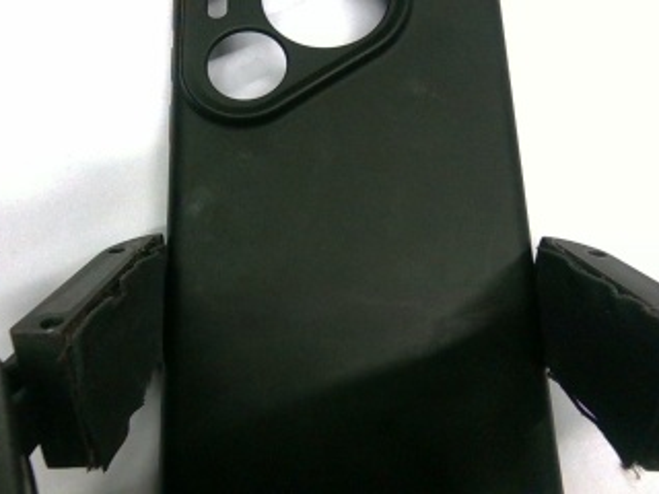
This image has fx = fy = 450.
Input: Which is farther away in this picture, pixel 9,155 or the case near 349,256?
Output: pixel 9,155
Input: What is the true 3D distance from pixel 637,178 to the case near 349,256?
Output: around 95 millimetres
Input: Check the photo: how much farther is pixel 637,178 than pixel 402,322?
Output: around 40 millimetres
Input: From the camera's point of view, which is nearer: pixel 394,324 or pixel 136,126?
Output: pixel 394,324
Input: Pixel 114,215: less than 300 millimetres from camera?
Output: yes
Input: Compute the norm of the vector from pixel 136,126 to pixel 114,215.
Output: around 27 millimetres
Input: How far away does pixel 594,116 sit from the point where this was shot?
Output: around 133 millimetres
